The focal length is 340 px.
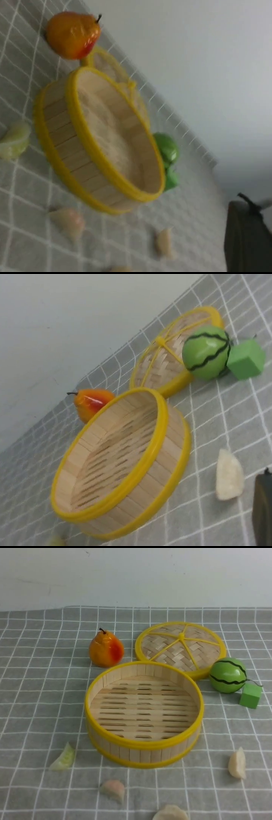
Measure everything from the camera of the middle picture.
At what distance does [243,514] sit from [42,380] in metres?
0.707

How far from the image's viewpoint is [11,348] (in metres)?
0.868

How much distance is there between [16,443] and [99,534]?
0.667 m

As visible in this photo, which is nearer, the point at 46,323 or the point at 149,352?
the point at 149,352

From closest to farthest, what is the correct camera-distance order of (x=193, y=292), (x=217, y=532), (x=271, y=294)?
(x=217, y=532) < (x=271, y=294) < (x=193, y=292)

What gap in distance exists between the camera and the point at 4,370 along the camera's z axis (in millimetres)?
908

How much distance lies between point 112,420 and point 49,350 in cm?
36.3

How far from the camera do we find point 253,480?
1.185ft

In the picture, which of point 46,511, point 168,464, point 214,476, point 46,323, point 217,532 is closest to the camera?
point 217,532

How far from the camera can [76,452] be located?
0.588 metres

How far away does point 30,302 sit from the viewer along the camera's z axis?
0.795m

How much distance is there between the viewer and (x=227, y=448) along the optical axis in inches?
16.43

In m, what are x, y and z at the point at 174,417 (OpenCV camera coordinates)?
(0.055, 0.010, 0.481)

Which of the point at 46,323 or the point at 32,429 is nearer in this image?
the point at 46,323

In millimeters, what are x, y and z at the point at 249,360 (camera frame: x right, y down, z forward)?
(149, -65, 446)

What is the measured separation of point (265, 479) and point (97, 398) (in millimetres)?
571

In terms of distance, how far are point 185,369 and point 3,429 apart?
672 mm

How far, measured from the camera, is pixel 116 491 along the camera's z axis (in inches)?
16.15

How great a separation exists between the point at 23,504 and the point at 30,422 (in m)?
0.335

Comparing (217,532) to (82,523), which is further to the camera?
(82,523)

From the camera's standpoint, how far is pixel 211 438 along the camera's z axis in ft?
1.472

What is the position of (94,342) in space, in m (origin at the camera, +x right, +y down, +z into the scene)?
(-0.103, -0.166, 0.853)

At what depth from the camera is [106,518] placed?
431 millimetres
